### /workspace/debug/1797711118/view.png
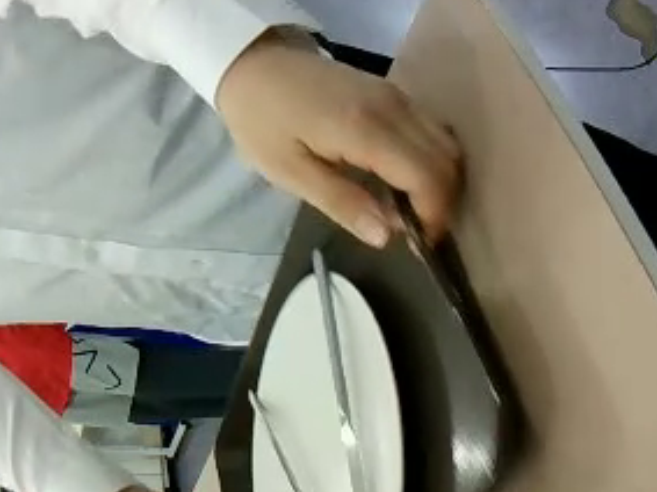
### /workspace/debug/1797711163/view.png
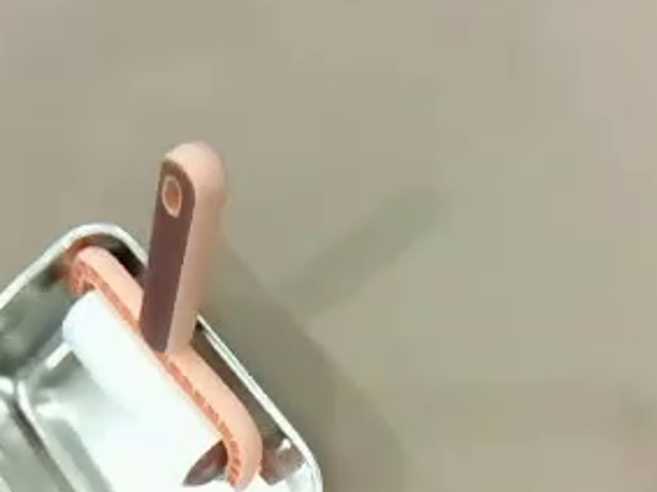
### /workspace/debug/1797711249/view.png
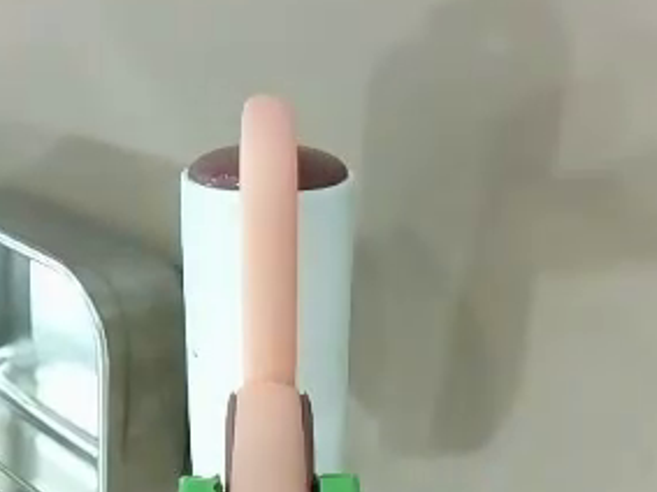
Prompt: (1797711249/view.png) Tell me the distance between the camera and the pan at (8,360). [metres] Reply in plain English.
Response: It's about 0.42 meters away.

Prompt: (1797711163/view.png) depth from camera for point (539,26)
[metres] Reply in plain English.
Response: Close to 0.43 meters.

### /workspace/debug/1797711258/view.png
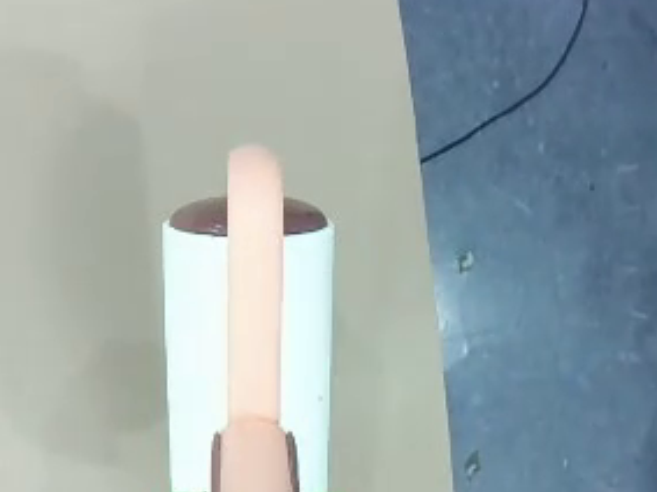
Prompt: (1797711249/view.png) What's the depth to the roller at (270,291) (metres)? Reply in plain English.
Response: The depth is 0.16 meters.

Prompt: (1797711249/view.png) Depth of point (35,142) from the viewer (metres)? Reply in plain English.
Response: Approximately 0.37 meters.

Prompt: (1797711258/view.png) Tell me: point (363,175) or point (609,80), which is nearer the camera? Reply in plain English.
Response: The nearer one is point (363,175).

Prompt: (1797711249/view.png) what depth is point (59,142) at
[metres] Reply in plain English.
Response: That's 0.36 meters.

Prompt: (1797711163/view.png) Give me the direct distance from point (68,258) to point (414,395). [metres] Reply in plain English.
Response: 0.18 meters or so.

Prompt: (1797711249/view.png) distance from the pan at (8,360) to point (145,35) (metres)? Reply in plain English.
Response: It's about 0.20 meters.

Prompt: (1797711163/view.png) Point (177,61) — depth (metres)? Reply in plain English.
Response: Point (177,61) sits about 0.48 meters away.

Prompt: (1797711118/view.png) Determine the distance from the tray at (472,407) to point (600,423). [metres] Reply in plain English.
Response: About 0.07 meters apart.

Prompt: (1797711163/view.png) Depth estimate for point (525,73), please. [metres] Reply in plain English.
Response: About 0.43 meters.

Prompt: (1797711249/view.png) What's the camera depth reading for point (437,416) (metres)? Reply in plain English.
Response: 0.27 meters, roughly.

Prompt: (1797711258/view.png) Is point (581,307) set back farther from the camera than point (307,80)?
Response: yes

